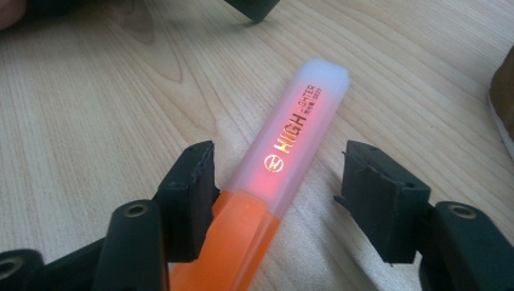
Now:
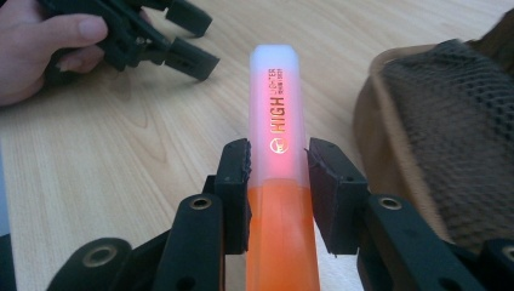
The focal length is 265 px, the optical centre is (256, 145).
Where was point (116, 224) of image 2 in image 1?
hidden
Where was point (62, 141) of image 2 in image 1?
[56, 94]
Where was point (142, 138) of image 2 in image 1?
[177, 97]
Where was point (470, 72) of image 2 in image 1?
out of view
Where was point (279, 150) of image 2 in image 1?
moved
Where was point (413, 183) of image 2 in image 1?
out of view
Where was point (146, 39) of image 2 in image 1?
moved
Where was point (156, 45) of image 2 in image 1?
moved
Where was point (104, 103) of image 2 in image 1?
[117, 45]
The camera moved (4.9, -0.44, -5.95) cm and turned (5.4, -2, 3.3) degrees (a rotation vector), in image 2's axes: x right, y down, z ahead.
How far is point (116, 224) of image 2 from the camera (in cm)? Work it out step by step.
Same point in image 1: hidden, so can't triangulate
Depth by eye ~ 15.7 cm
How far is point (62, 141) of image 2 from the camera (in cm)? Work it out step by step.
Same point in image 1: (56, 94)
Lens distortion: small
Corrected for the turn = (56, 94) rotated by (-5.4, 2, -3.3) degrees = (71, 131)
Shift in y = 131 - 141 = -10 px
Pixels from centre = 131 - 145 = -14 px
Depth = (focal length * move down - pixels from centre * move ahead) / shift = (265 * (-0.44) - (-14) * (-5.95)) / (-10) = (-116.6 - 83.3) / (-10) = -199.9 / (-10) = 20.0 cm
